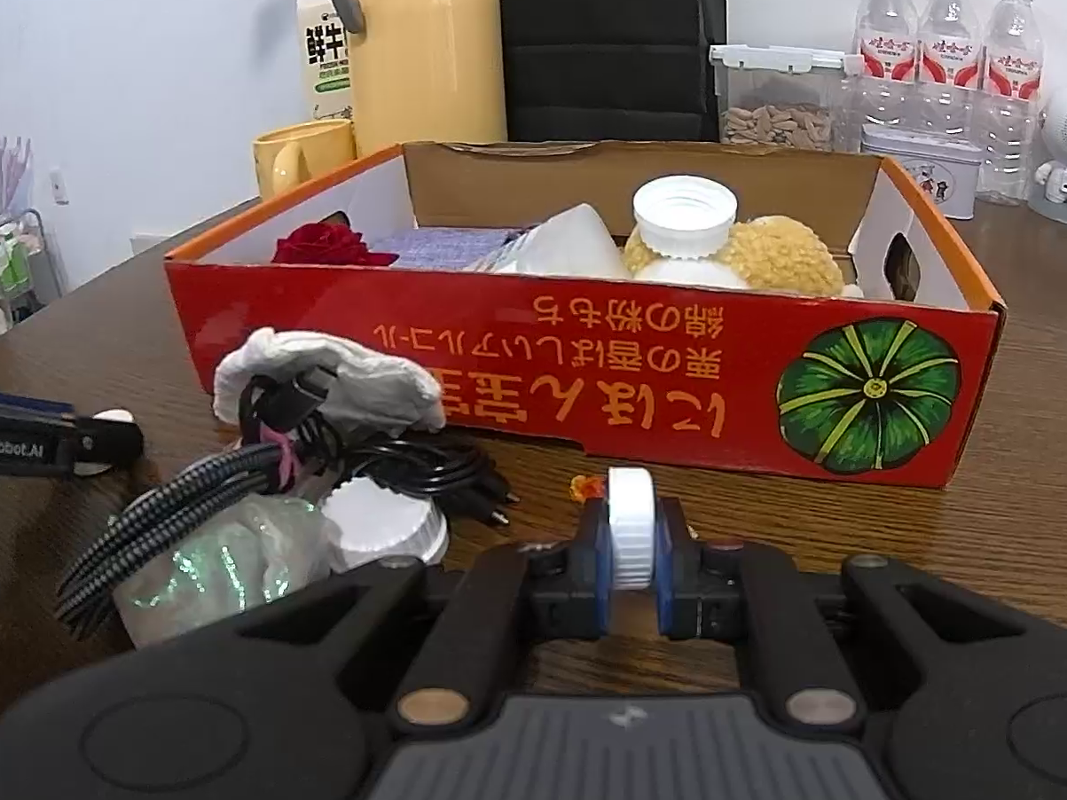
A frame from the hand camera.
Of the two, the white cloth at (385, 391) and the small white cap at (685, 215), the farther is the small white cap.
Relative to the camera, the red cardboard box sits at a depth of 8.0 inches.
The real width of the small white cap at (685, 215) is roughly 1.6 inches.
